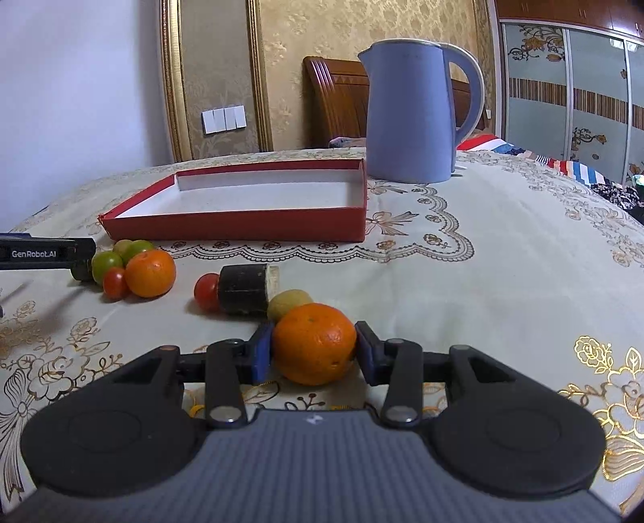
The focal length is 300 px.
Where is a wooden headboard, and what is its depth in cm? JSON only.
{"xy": [334, 95], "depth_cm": 122.9}
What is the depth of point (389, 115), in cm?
41.6
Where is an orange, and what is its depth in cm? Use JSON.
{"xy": [314, 349], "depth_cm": 11.2}
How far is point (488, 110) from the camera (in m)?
2.17
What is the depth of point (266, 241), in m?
0.29
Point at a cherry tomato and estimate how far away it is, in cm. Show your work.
Location: (207, 292)
Opposite edges: (205, 274), (207, 313)
Size in pixels = √((207 − 205)² + (313 − 274)²) = 39 px
Actual size ≈ 2.7 cm
Depth = focal length × actual size ÷ size in pixels = 300 × 2.7 ÷ 39 = 20.8 cm
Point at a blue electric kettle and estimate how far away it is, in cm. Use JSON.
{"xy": [410, 108], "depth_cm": 39.5}
